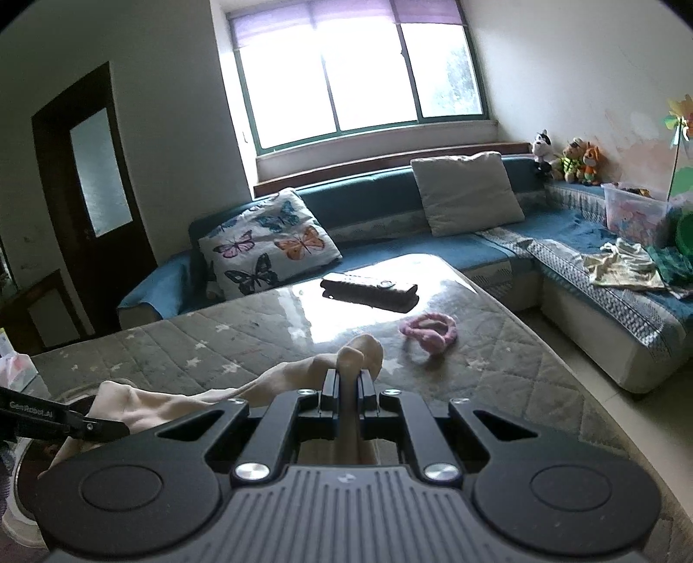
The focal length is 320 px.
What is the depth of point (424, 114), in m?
2.344
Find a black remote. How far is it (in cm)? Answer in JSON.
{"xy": [368, 292], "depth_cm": 46.6}
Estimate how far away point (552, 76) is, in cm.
138.7
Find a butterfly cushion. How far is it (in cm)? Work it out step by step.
Pixel: (269, 247)
Edges: (210, 269), (318, 222)
Size in pixels = sqrt((318 - 210)**2 + (269 - 222)**2) = 118 px
Actual size ~ 59.7 cm
Depth = focal length * actual size / size in pixels = 320 * 59.7 / 118 = 161.9 cm
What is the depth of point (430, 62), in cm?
213.7
